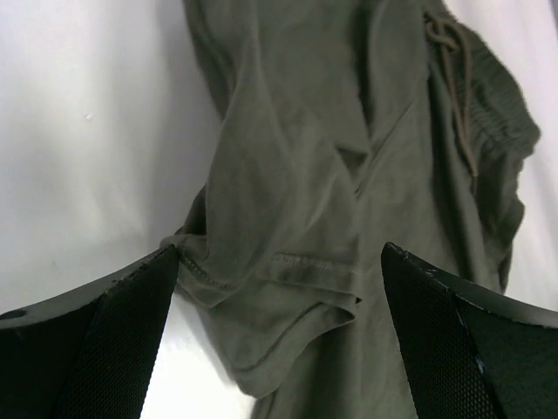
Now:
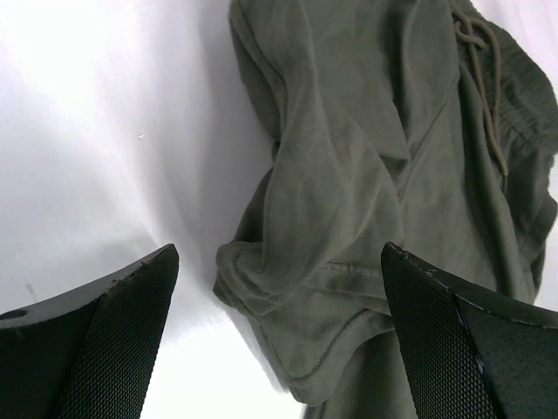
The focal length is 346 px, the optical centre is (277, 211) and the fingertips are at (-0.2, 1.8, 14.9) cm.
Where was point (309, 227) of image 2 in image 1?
[255, 212]
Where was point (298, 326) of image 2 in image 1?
[245, 317]
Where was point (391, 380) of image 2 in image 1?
[341, 374]
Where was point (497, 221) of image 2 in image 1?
[464, 221]
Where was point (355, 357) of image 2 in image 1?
[308, 351]
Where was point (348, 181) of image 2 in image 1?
[299, 168]
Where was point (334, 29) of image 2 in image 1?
[296, 19]
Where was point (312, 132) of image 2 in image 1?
[253, 111]
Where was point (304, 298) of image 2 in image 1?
[255, 289]
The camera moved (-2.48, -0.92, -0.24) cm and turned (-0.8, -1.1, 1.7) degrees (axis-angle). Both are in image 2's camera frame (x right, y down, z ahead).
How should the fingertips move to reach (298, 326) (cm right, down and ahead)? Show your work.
Match in image 1: (245, 317)
Lens distortion: small
Corrected for the turn = (245, 317) rotated by (0.8, 1.1, -1.7) degrees = (255, 312)
Disparity in x = 255 − 298 = -43 px
Pixels from centre = 255 − 277 = -22 px
Depth = (focal length × move right − pixels from centre × move ahead) ÷ disparity = (346 × (-2.48) − (-22) × (-0.24)) ÷ (-43) = (-858.08 − 5.28) ÷ (-43) = -863.36 ÷ (-43) = 20.1 cm
Right of the camera = (x − centre x) × depth ÷ focal length = (298 − 277) × 20.1 ÷ 346 = 1.2 cm
Down from the camera = (y − centre y) × depth ÷ focal length = (326 − 211) × 20.1 ÷ 346 = 6.7 cm
Offset = (right, down, depth) − fingertips = (1.2, 6.7, 20.1) − (-0.2, 1.8, 14.9) = (1.4, 4.9, 5.2) cm
Is that point where the fingertips would close? no
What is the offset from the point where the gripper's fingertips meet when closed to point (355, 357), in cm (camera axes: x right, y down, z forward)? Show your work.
Match in image 1: (308, 351)
Lens distortion: small
Corrected for the turn = (308, 351) rotated by (0.8, 1.1, -1.7) degrees = (319, 345)
Disparity in x = 319 − 355 = -36 px
Pixels from centre = 319 − 277 = 42 px
Depth = (focal length × move right − pixels from centre × move ahead) ÷ disparity = (346 × (-2.48) − 42 × (-0.24)) ÷ (-36) = (-858.08 − (-10.08)) ÷ (-36) = -848 ÷ (-36) = 23.6 cm
Right of the camera ≈ 5.4 cm
Down from the camera ≈ 10.1 cm
Offset = (right, down, depth) − fingertips = (5.4, 10.1, 23.6) − (-0.2, 1.8, 14.9) = (5.6, 8.3, 8.7) cm
Is that point where the fingertips would close? no
